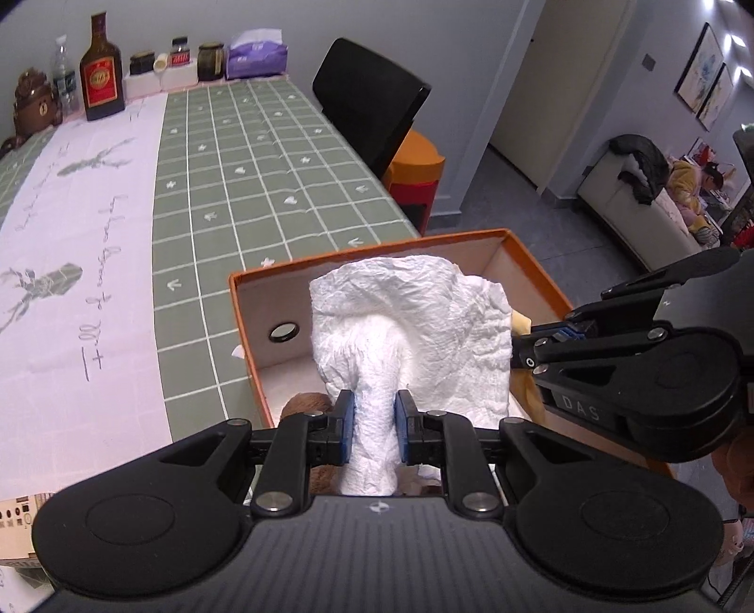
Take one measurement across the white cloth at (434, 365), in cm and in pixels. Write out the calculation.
Real span ≈ 9.5 cm
Edge pixels: (325, 387), (510, 351)
Span in the image = √((510 - 325)² + (387 - 351)²) = 188 px
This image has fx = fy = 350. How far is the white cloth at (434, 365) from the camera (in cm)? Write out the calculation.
Distance from the camera = focal length · real span / span in the image = 350 · 9.5 / 188 = 17.7 cm
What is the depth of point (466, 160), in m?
1.387
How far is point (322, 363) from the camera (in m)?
0.169
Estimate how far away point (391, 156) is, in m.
0.543
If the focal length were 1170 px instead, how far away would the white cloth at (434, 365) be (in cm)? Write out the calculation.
Distance from the camera = focal length · real span / span in the image = 1170 · 9.5 / 188 = 59.1 cm
